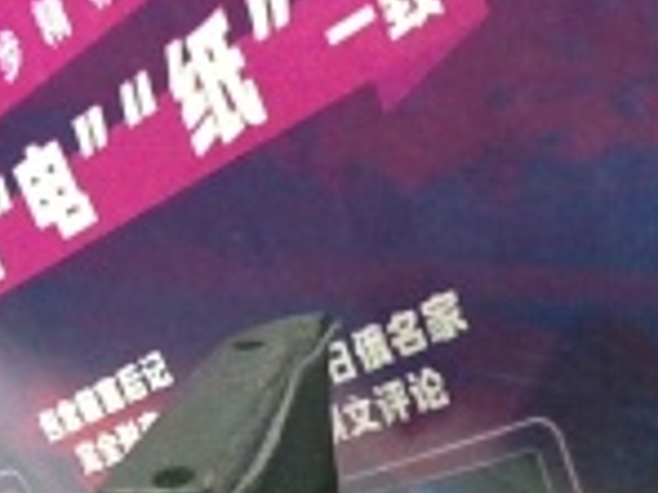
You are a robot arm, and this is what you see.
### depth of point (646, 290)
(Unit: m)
Around 0.074 m.

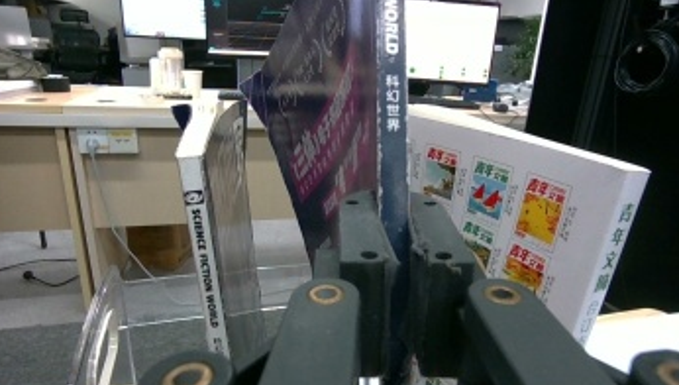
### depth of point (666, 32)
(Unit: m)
Around 1.110 m.

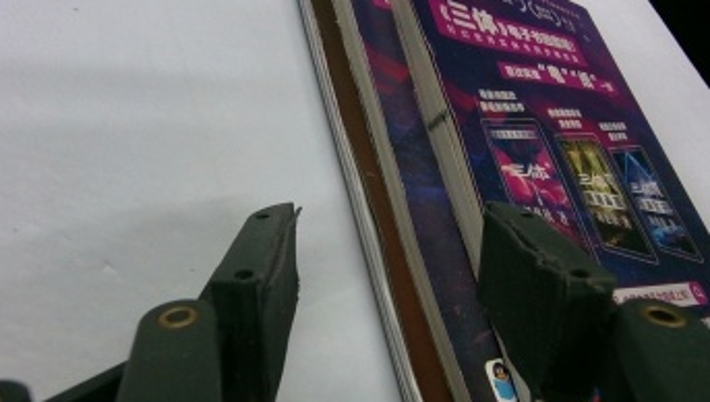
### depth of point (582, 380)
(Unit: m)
Around 0.074 m.

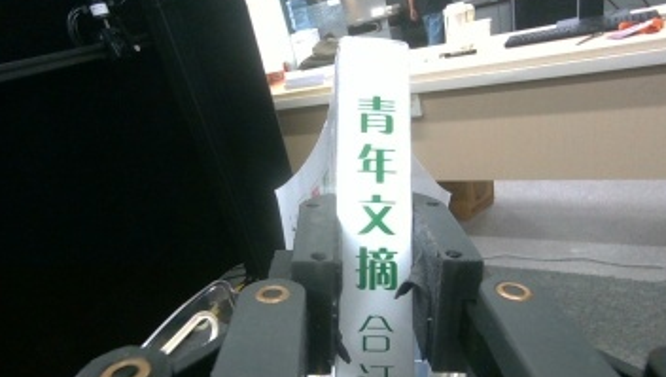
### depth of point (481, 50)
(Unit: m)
Around 1.499 m.

